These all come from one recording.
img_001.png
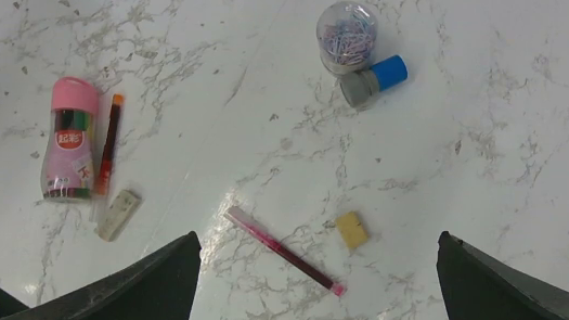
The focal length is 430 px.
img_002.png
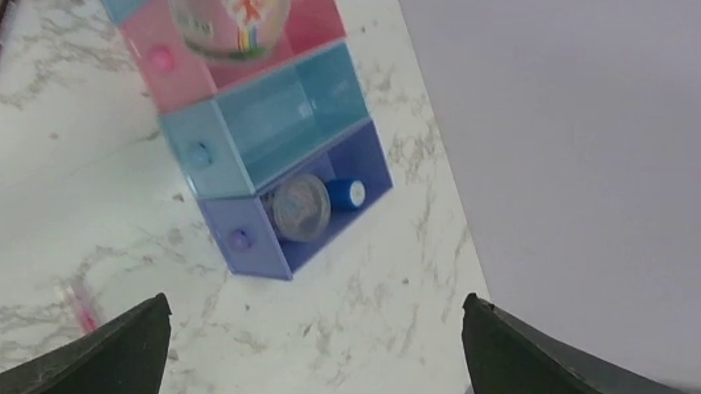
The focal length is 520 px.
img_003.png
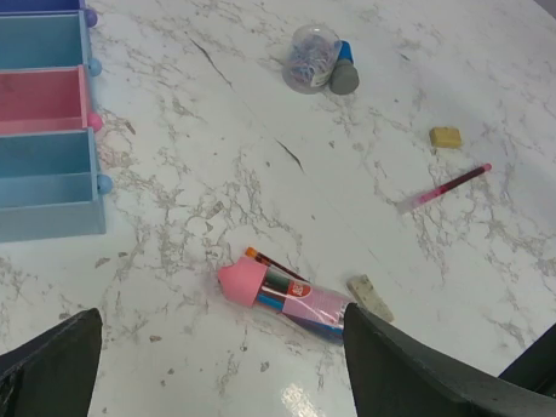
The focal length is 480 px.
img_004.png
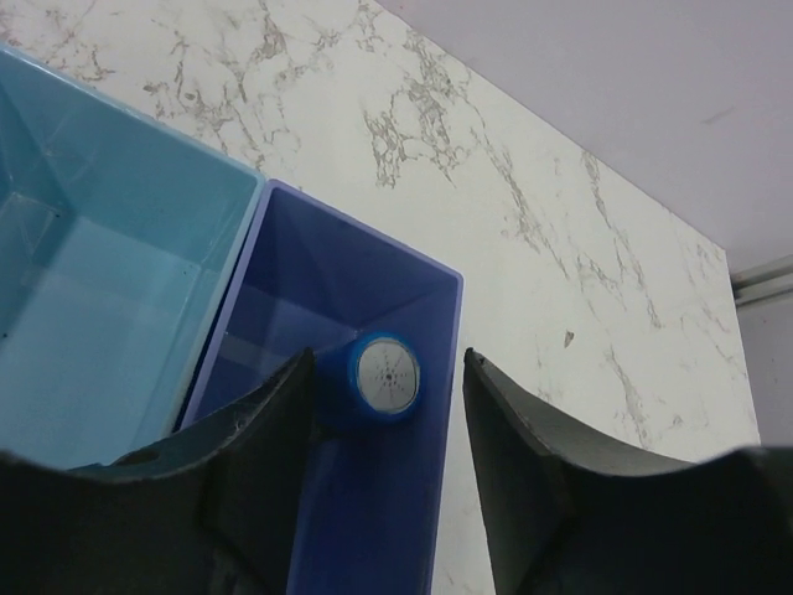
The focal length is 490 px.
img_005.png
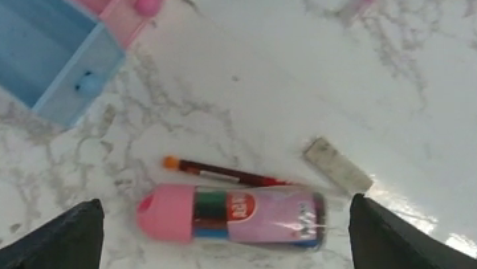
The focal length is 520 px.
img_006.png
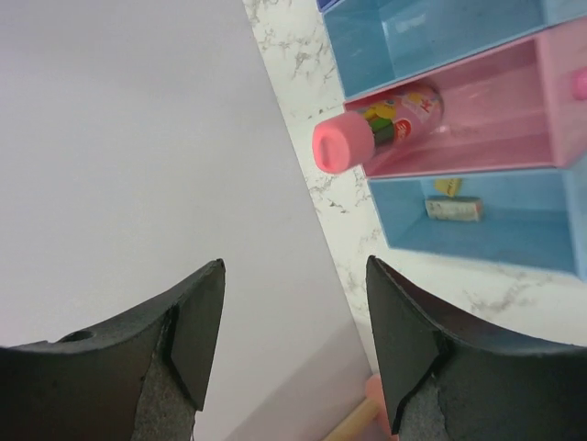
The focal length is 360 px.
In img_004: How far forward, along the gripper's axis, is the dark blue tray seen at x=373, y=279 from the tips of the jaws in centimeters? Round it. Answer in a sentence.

The fingertips would draw even with the dark blue tray seen at x=373, y=279 after a forward move of 4 centimetres.

